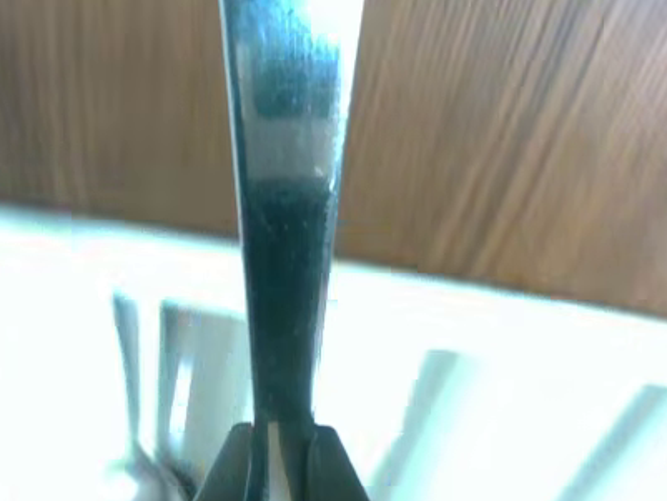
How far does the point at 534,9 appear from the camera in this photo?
0.179 metres

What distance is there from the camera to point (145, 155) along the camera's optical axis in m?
0.197

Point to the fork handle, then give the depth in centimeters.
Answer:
[285, 152], 7.1 centimeters

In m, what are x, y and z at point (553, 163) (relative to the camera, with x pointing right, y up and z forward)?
(0.081, 0.032, 0.208)

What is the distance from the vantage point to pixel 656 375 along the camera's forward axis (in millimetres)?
197

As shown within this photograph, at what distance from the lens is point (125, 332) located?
0.241 meters

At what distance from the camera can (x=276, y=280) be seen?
7.9cm

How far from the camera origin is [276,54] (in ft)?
0.213

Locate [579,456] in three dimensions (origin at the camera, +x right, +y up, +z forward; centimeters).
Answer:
(12.5, -10.5, 28.8)

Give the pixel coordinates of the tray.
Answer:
[551,388]

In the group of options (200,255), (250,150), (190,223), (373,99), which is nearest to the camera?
(250,150)

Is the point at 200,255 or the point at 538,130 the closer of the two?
the point at 200,255

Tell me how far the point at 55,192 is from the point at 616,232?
0.732 ft

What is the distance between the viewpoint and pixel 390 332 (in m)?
0.243

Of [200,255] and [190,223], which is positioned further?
[190,223]

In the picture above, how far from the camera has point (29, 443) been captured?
0.749 feet

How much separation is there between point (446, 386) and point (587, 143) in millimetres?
123

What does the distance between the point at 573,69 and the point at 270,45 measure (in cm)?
15.8

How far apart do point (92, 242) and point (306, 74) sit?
0.393ft
